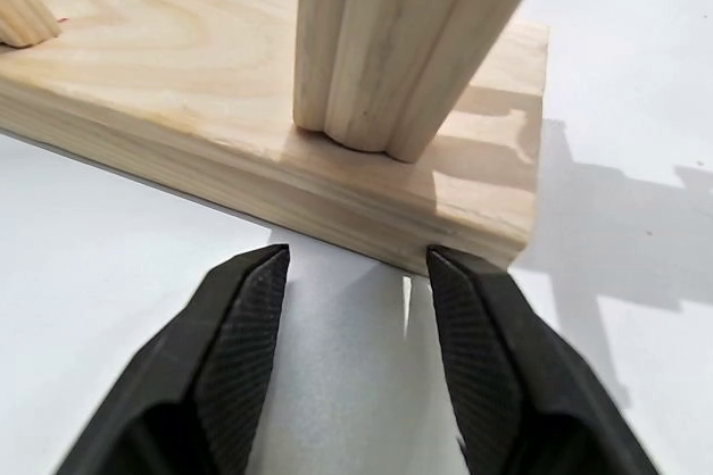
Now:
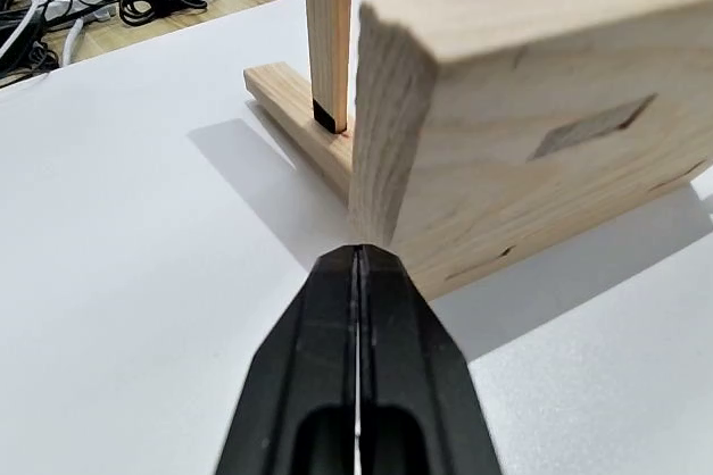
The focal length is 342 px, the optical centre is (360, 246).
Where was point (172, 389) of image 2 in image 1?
out of view
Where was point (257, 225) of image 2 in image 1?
out of view
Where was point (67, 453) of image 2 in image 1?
out of view
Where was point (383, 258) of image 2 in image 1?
on the gripper
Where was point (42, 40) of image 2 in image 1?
out of view
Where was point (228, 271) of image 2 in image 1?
out of view
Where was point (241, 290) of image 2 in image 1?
out of view
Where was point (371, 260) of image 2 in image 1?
on the gripper
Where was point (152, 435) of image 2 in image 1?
out of view
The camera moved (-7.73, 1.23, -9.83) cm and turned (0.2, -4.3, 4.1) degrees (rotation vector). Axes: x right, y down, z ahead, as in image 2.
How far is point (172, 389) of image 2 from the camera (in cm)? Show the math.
Same point in image 1: out of view, so can't triangulate
Estimated depth ≈ 16.3 cm
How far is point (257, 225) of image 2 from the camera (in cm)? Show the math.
Same point in image 1: out of view, so can't triangulate
Estimated depth ≈ 22.1 cm
